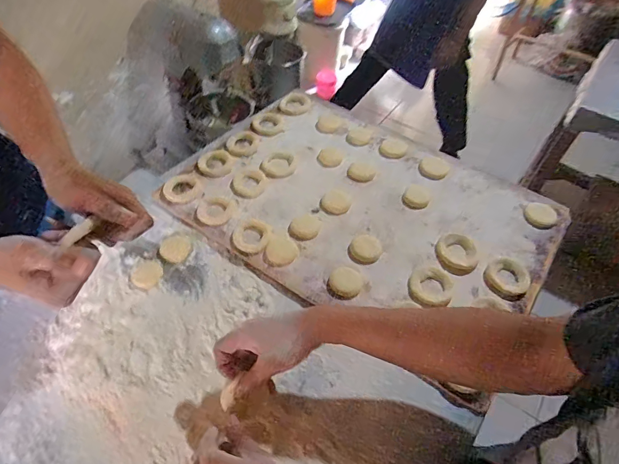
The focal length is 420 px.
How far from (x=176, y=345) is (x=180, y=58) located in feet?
4.993

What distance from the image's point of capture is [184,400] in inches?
20.16

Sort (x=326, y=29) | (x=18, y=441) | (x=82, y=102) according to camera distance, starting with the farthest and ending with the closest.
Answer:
(x=326, y=29) > (x=82, y=102) > (x=18, y=441)

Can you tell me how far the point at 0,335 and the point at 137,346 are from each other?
18.8 cm

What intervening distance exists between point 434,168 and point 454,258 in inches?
8.44

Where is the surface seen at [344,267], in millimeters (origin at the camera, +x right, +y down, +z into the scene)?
(53, 54, 638)

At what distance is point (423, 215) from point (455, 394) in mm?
315

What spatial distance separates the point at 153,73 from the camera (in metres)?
1.779

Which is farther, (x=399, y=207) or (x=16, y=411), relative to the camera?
(x=399, y=207)

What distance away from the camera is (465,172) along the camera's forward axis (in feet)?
2.620

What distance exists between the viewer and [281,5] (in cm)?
174.1

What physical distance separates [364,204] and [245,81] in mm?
1465

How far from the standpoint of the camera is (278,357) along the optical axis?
1.488 feet

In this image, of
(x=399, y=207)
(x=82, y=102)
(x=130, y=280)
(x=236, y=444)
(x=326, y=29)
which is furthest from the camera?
(x=326, y=29)

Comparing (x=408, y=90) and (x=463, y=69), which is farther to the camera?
(x=408, y=90)

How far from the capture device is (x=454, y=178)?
777mm

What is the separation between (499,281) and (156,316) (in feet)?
1.679

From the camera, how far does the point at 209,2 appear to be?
179.3 cm

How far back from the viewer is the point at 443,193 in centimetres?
75.7

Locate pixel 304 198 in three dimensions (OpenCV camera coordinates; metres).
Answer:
(-0.008, -0.059, 0.732)

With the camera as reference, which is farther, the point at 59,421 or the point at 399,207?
the point at 399,207

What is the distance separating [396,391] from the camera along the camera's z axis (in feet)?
1.745

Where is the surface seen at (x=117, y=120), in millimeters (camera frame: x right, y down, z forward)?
(-877, -509, 1908)
